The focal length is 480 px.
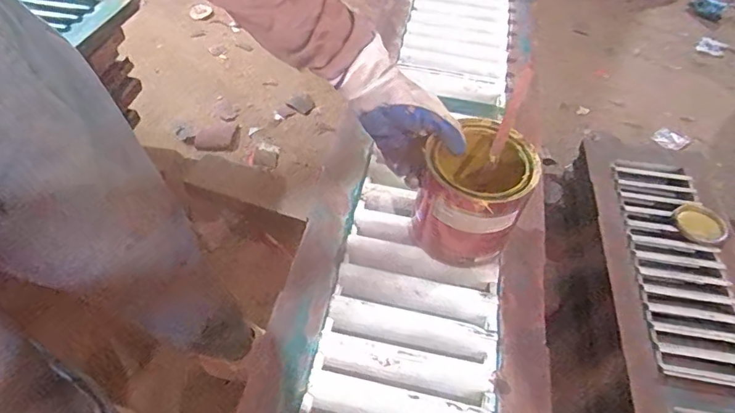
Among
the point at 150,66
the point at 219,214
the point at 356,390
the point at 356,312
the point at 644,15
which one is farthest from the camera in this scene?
the point at 644,15

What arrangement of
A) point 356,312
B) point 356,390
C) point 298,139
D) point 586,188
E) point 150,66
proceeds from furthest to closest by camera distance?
point 150,66
point 298,139
point 586,188
point 356,312
point 356,390

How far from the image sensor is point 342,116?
149.5 centimetres

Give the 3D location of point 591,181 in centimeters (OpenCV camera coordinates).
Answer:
(50.2, -5.6, 108.6)

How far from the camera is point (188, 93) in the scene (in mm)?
1589

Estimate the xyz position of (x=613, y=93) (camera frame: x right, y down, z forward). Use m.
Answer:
(0.825, -0.380, 1.624)

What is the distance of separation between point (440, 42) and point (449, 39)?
15 millimetres

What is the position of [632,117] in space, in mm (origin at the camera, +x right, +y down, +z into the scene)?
(864, -291, 1579)

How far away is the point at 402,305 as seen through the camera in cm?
50.8

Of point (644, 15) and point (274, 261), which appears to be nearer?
point (274, 261)

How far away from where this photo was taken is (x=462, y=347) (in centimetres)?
48.1

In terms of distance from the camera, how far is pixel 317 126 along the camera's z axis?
1497 mm

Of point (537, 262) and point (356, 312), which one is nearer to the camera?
point (356, 312)

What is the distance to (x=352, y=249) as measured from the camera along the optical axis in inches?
21.73

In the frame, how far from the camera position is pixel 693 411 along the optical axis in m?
0.793

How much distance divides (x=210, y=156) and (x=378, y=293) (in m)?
0.993

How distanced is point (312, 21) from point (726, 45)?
2155 millimetres

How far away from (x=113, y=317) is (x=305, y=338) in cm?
69.7

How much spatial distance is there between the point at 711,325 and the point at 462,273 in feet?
2.191

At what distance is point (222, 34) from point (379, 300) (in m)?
1.573

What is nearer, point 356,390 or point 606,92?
point 356,390

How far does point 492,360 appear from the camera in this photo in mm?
472

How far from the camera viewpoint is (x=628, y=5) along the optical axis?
195.4 centimetres
